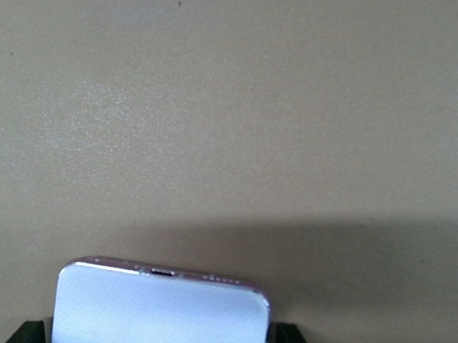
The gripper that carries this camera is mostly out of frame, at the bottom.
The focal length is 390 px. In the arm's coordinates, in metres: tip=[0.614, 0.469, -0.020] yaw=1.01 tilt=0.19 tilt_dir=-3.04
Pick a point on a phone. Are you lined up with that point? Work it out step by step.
Phone: at (157, 326)
Where the gripper would land: (164, 333)
Gap right in the image ~ 0.005 m
Gap up in the image ~ 0.013 m
Image right, in the arm's axes = (cos(yaw), sin(yaw)) = (cos(1.01), sin(1.01)) = (0.532, 0.847)
Image up, in the arm's axes = (-sin(yaw), cos(yaw)) = (-0.847, 0.532)
Move = gap right * image right + gap up * image up = 0.005 * (0.532, 0.847) + 0.013 * (-0.847, 0.532) = (-0.008, 0.011) m
New position = tip + move = (0.614, 0.469) + (-0.008, 0.011) = (0.606, 0.480) m
Length of the move = sqrt((-0.008)**2 + 0.011**2) = 0.014 m
Lined up (within 0.02 m)? 0.014 < 0.02, so yes
